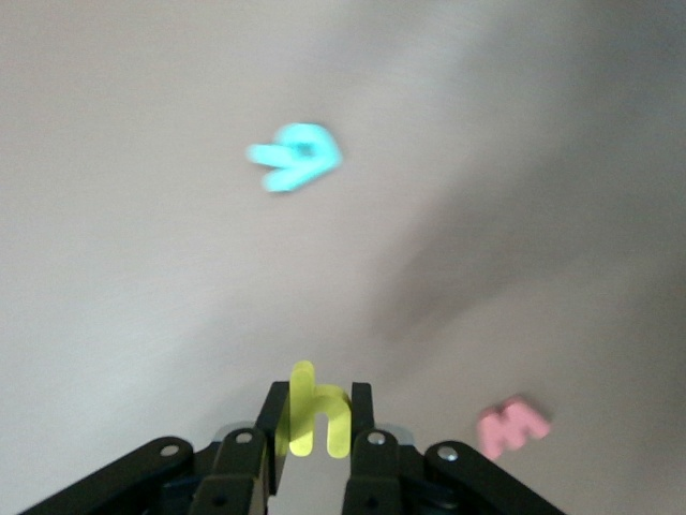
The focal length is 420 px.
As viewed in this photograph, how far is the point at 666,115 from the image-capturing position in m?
0.194

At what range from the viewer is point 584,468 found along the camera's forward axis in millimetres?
224

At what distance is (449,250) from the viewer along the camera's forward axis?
21.2 centimetres

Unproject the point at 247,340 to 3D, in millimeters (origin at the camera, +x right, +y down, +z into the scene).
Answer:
(-55, 43, 229)

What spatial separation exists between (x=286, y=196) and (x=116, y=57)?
11.2cm

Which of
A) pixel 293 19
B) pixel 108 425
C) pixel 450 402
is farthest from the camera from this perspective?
pixel 108 425

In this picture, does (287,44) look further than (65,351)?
No

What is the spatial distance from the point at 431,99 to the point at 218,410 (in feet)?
0.669

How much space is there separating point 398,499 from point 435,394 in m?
0.144

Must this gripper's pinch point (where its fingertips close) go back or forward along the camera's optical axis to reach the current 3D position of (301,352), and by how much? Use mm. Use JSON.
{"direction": "forward", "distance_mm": 64}

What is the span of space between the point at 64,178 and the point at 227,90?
0.103 m

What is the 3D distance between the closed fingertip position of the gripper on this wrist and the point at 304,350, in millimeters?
66

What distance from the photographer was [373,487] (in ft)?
0.295

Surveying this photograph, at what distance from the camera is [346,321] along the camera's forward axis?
22.3 cm

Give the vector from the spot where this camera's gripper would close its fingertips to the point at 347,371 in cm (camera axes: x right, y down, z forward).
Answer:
(1.1, -0.2, 6.3)

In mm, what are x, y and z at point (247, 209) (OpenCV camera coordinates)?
(-52, -27, 218)

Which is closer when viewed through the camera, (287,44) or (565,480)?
(287,44)

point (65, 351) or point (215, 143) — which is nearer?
point (215, 143)

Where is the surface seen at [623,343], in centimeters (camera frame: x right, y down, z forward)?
(14.2, 4.2, 21.2)

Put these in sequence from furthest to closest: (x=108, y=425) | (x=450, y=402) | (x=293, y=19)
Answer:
(x=108, y=425)
(x=450, y=402)
(x=293, y=19)

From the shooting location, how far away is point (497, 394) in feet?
0.727

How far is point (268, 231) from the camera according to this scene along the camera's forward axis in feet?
0.717

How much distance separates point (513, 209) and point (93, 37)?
230 mm

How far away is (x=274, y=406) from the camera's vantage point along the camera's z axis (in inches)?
5.50

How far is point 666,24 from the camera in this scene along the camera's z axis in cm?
18.8

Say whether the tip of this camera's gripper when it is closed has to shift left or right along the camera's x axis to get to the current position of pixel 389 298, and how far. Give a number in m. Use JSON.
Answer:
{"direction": "right", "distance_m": 0.033}

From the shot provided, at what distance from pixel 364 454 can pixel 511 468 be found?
158 millimetres
